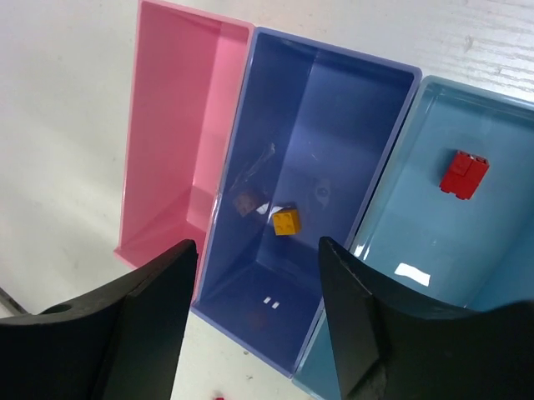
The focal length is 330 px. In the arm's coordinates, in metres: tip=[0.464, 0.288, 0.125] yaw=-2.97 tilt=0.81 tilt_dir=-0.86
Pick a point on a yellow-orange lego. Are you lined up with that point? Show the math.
Yellow-orange lego: at (285, 221)
Where the gripper would land if lowered straight down: (323, 206)
Gap right in the image ≈ -0.024 m
Gap up in the image ≈ -0.010 m
Image right, in the arm's axes = (cos(yaw), sin(yaw)) = (cos(-2.97), sin(-2.97)) = (-0.985, -0.171)
Image up, in the arm's axes = (-sin(yaw), cos(yaw)) = (0.171, -0.985)
Move = gap right · image right + gap up · image up = -0.024 · (-0.985, -0.171) + (-0.010) · (0.171, -0.985) = (0.022, 0.014) m
Target = tip + move = (0.464, 0.288) + (0.022, 0.014) = (0.486, 0.302) m
Length of the move = √(0.022² + 0.014²) = 0.026 m
Lined up (within 0.02 m)? 0.026 ≥ 0.02, so no
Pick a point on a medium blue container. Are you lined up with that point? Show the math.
Medium blue container: at (313, 150)
Where the gripper would land if lowered straight down: (323, 206)
Gap right in the image ≈ -0.006 m
Gap up in the image ≈ 0.039 m
Image right, in the arm's axes = (cos(yaw), sin(yaw)) = (cos(-2.97), sin(-2.97)) = (-0.985, -0.171)
Image up, in the arm's axes = (-sin(yaw), cos(yaw)) = (0.171, -0.985)
Move = gap right · image right + gap up · image up = -0.006 · (-0.985, -0.171) + 0.039 · (0.171, -0.985) = (0.013, -0.037) m
Target = tip + move = (0.464, 0.288) + (0.013, -0.037) = (0.477, 0.251) m
Length of the move = √(0.013² + (-0.037)²) = 0.039 m
Lined up (within 0.02 m)? 0.039 ≥ 0.02, so no
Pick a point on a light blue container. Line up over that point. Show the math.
Light blue container: at (492, 250)
Where the gripper would land if lowered straight down: (323, 206)
Gap right in the image ≈ 0.099 m
Gap up in the image ≈ -0.015 m
Image right, in the arm's axes = (cos(yaw), sin(yaw)) = (cos(-2.97), sin(-2.97)) = (-0.985, -0.171)
Image up, in the arm's axes = (-sin(yaw), cos(yaw)) = (0.171, -0.985)
Move = gap right · image right + gap up · image up = 0.099 · (-0.985, -0.171) + (-0.015) · (0.171, -0.985) = (-0.100, -0.002) m
Target = tip + move = (0.464, 0.288) + (-0.100, -0.002) = (0.364, 0.286) m
Length of the move = √((-0.100)² + (-0.002)²) = 0.100 m
Lined up before the move (within 0.02 m)? 0.100 ≥ 0.02, so no
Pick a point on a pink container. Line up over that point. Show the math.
Pink container: at (179, 126)
Where the gripper would land if lowered straight down: (323, 206)
Gap right in the image ≈ -0.099 m
Gap up in the image ≈ 0.057 m
Image right, in the arm's axes = (cos(yaw), sin(yaw)) = (cos(-2.97), sin(-2.97)) = (-0.985, -0.171)
Image up, in the arm's axes = (-sin(yaw), cos(yaw)) = (0.171, -0.985)
Move = gap right · image right + gap up · image up = -0.099 · (-0.985, -0.171) + 0.057 · (0.171, -0.985) = (0.107, -0.039) m
Target = tip + move = (0.464, 0.288) + (0.107, -0.039) = (0.571, 0.249) m
Length of the move = √(0.107² + (-0.039)²) = 0.114 m
Lined up before the move (within 0.02 m)? 0.114 ≥ 0.02, so no
